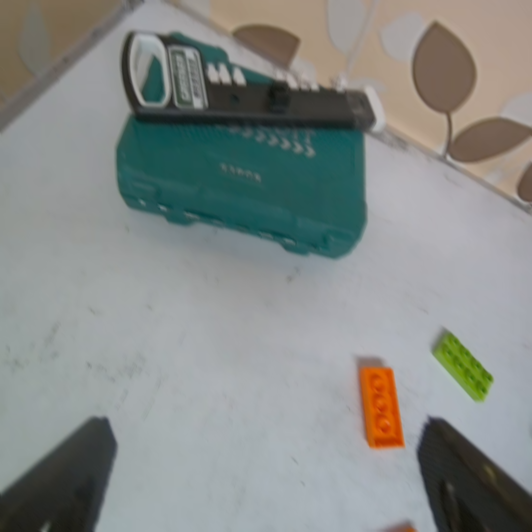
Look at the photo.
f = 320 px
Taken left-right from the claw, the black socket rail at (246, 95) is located 2 centimeters to the left.
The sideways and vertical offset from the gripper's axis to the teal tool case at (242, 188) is 2 centimeters to the left and 1 centimeter up.
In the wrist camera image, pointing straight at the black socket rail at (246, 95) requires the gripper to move up.
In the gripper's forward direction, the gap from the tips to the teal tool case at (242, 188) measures 23 centimeters.
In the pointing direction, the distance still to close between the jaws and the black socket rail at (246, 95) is 30 centimeters.
